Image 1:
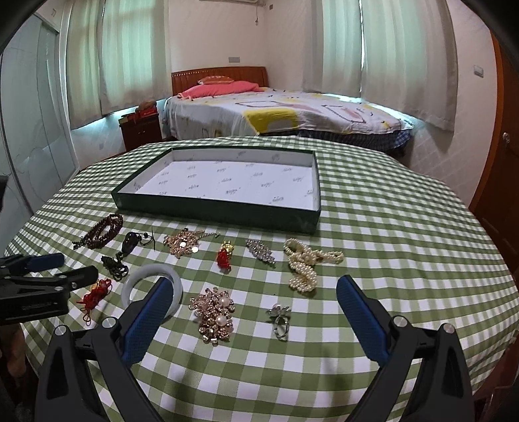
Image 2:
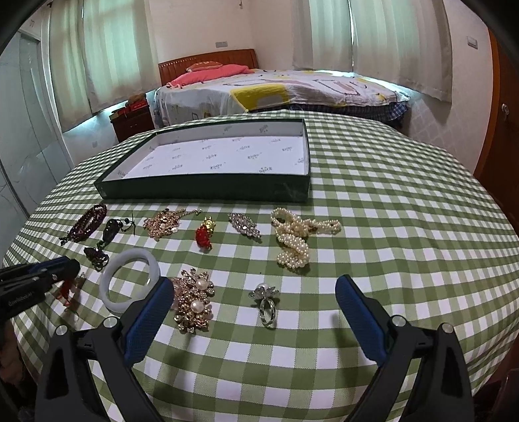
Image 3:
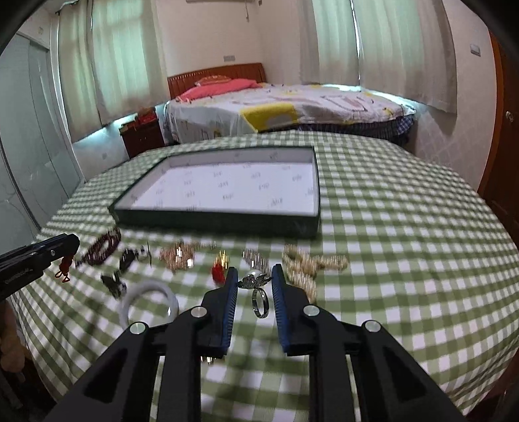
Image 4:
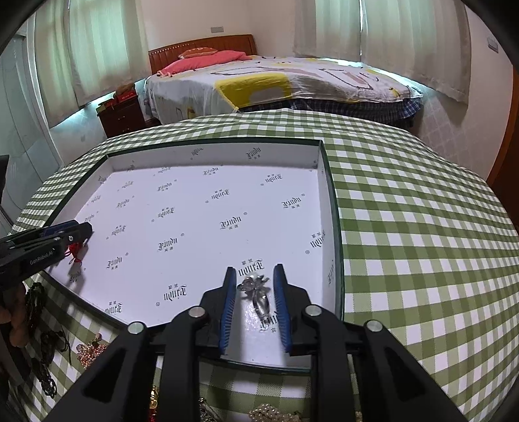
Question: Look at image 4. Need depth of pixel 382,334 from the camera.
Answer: It's roughly 5.4 centimeters from the lens.

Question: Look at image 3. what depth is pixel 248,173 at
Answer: That's 36.8 centimeters.

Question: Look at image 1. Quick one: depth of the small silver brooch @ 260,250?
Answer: About 21.5 centimeters.

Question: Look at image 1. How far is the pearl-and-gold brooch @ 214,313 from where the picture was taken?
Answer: 14.9 centimeters from the camera.

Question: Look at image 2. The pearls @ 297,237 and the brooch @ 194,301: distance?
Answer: Looks like 9.3 centimeters.

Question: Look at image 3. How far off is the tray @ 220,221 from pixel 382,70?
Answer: My estimate is 177.1 centimeters.

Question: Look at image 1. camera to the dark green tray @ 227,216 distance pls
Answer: The depth is 25.2 centimeters.

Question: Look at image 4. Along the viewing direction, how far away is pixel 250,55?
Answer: About 214.0 centimeters from the camera.

